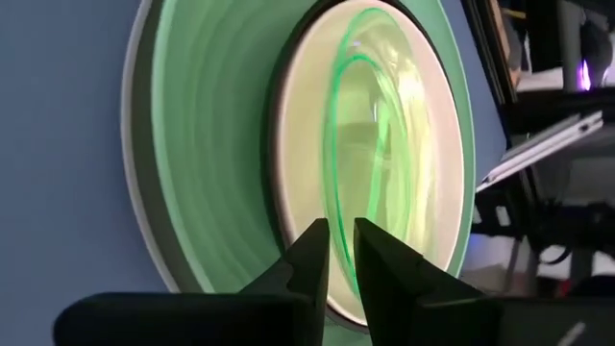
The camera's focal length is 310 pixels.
The distance from the camera to pixel (499, 103) is 39.4 cm.
The distance from the camera to pixel (570, 256) minus the distance to pixel (195, 39) comes out to 39.0 cm.
Seen from the camera, pixel (418, 92) lies at a depth of 22.5 cm.
The camera is separated from pixel (56, 273) by 10.1 cm.
The camera sees pixel (212, 257) at a depth of 11.7 cm.
The distance between the lens and pixel (72, 291) is 10.4 cm.
